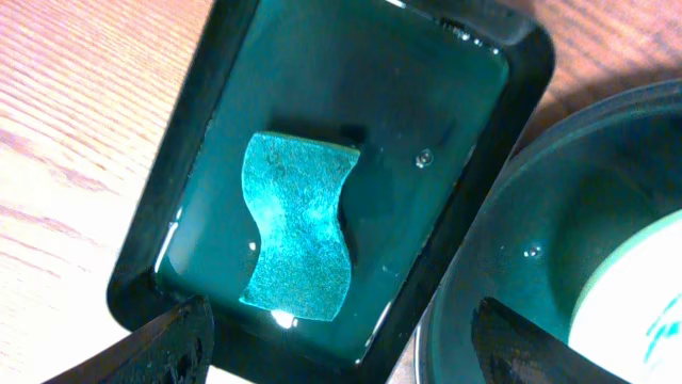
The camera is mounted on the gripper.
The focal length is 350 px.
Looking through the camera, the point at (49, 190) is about 24.6 cm away.
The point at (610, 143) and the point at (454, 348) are 18.2 cm apart.
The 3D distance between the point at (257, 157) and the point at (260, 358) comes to 14.3 cm.
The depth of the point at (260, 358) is 24.4 cm.
